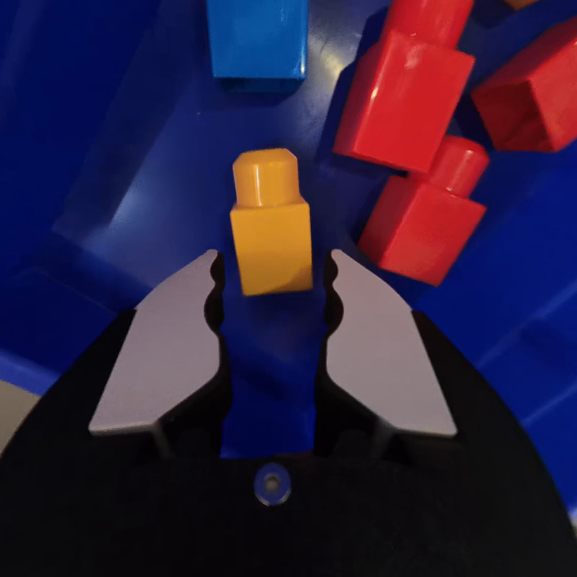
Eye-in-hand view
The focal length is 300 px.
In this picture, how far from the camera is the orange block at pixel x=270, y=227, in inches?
I'd estimate 4.7 in.
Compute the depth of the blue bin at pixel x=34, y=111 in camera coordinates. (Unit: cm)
About 9.0 cm.
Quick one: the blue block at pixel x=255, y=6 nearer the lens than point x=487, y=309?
yes
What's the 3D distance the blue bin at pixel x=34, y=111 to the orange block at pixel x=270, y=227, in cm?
Approximately 8.6 cm.
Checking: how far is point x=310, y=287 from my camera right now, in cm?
Its depth is about 13.3 cm.
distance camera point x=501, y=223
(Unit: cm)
Close to 16.0 cm.
